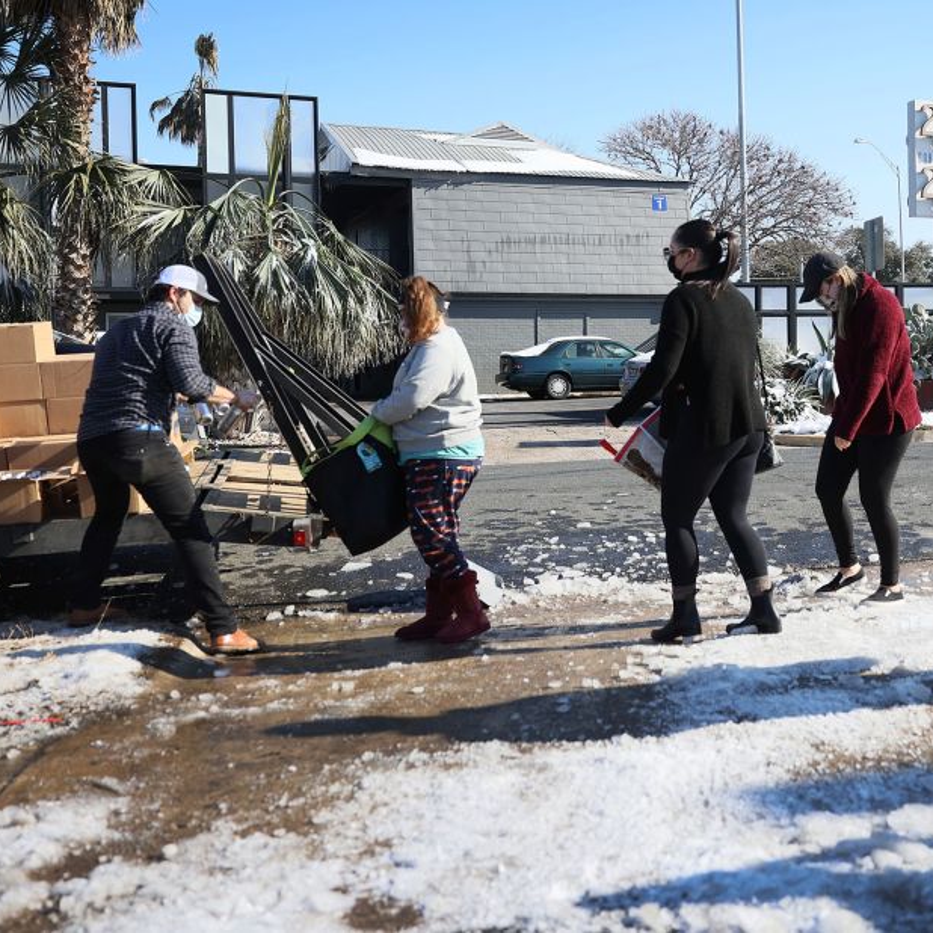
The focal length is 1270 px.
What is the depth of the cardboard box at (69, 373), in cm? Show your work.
Edges: (39, 374), (91, 374)
Real span: about 23.3 cm
Span in the image = 91 - 39 = 52 px
Depth = focal length * real span / span in the image = 1270 * 23.3 / 52 = 569.1 cm
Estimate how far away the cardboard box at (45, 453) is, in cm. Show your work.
Edges: (5, 457), (76, 451)
Real span: about 31.4 cm
Span in the image = sqrt((76 - 5)^2 + (457 - 451)^2) = 71 px
Depth = focal length * real span / span in the image = 1270 * 31.4 / 71 = 561.7 cm
